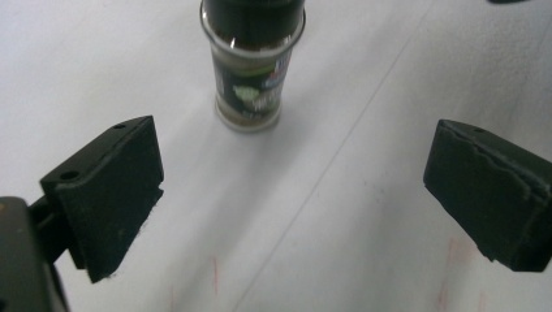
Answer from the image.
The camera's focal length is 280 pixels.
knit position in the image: Not in the image.
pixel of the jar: x=251, y=83
